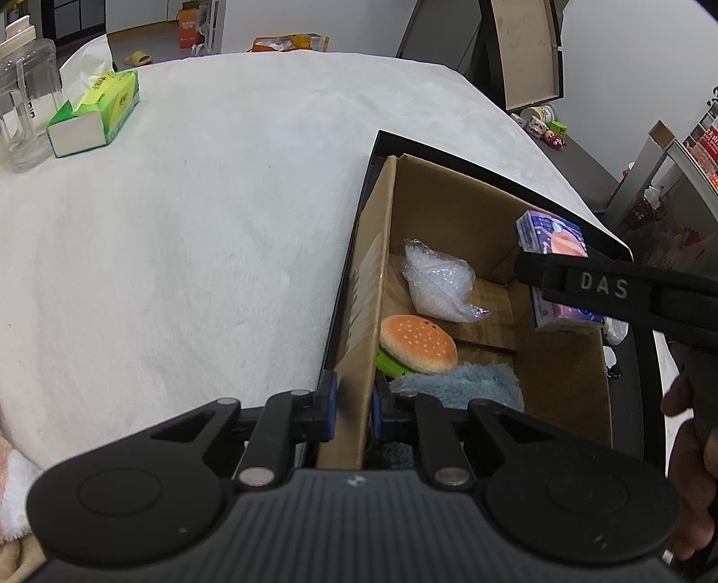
### depth from camera for point (288, 378)
Give it in meters.
0.214

### Could you estimate how far point (311, 144) is from the camera? Give it in meters.
0.355

### Along the viewing direction, how far away is point (304, 202)? Give it in meters.
0.300

